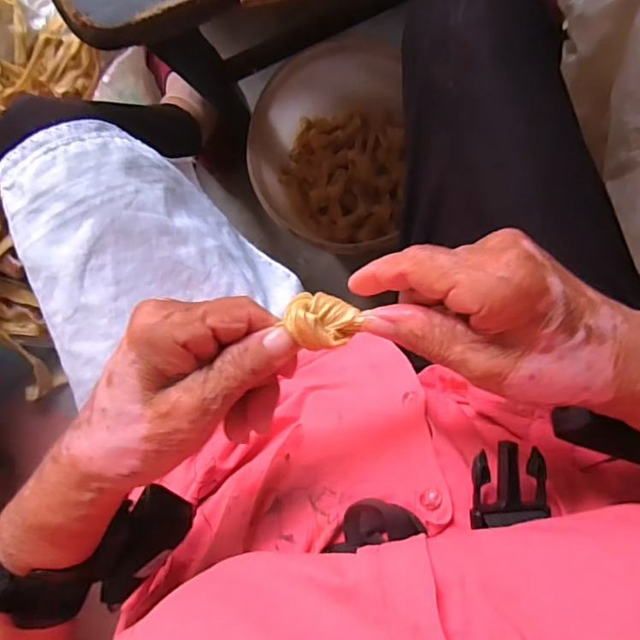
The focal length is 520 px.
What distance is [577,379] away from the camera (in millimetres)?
206

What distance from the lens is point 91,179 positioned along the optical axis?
0.372 metres

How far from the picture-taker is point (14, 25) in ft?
2.590

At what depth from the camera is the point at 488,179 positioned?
1.124 ft

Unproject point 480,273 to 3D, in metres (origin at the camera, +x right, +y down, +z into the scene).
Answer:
(0.061, -0.018, 0.196)

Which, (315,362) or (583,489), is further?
(315,362)

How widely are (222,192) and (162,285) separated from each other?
49.2 centimetres

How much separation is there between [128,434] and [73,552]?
0.076 metres

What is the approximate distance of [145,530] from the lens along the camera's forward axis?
28.5 centimetres

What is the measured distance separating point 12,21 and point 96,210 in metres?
0.641

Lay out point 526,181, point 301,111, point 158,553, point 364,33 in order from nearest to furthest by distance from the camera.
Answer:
point 158,553 < point 526,181 < point 364,33 < point 301,111

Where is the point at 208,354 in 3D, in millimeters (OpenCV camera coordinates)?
(-48, 15, 224)

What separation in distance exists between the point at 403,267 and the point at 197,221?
10.35 inches

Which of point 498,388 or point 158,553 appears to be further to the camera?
point 158,553

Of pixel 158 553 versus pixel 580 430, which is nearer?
pixel 580 430

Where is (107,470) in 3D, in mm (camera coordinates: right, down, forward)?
(-89, 63, 216)

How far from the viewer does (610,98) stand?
0.594 metres

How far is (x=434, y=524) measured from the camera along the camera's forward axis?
0.245 meters

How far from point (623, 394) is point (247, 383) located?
15.5cm

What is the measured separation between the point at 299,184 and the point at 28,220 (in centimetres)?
41.9

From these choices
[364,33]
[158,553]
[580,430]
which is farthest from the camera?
[364,33]

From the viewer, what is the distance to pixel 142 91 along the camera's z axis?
0.779m

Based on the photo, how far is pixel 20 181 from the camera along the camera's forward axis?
0.370 metres
